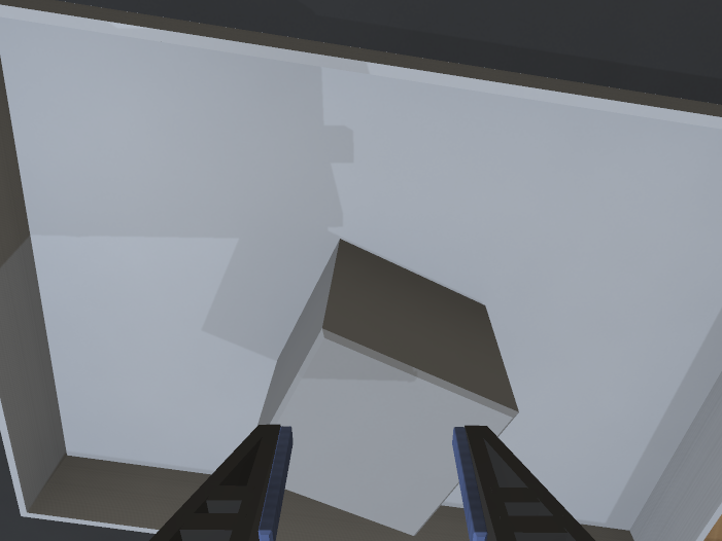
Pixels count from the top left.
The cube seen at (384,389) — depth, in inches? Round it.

It's roughly 5 in from the lens.

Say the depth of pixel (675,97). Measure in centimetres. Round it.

Pixel (675,97) sits about 15 cm away.

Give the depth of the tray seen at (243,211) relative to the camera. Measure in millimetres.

About 166 mm.

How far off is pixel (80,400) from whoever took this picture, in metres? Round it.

Depth: 0.21 m.

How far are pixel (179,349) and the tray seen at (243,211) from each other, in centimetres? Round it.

Roughly 6 cm in a straight line.

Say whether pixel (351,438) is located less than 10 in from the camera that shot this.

yep

